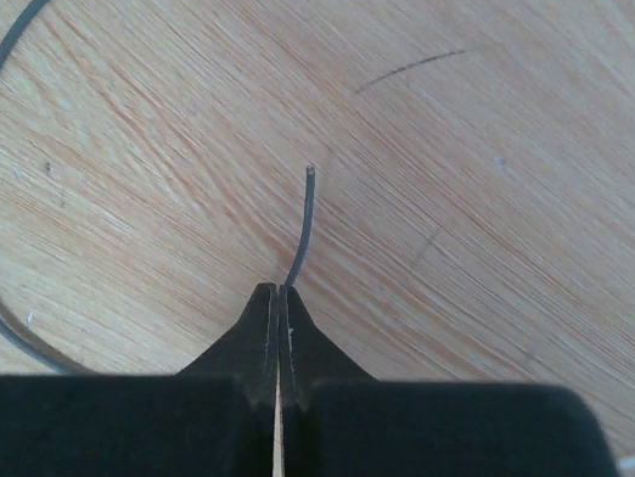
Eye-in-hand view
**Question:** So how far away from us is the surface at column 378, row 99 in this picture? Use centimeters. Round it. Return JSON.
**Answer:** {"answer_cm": 16}

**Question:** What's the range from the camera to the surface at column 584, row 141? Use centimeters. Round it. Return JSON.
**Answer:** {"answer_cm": 18}

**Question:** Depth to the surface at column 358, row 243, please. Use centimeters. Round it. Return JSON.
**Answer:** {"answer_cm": 16}

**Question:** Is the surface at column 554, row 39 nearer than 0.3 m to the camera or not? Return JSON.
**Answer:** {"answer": true}

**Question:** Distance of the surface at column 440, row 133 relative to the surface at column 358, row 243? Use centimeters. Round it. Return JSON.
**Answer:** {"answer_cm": 5}

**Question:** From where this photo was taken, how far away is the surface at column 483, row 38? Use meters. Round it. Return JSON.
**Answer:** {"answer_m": 0.16}

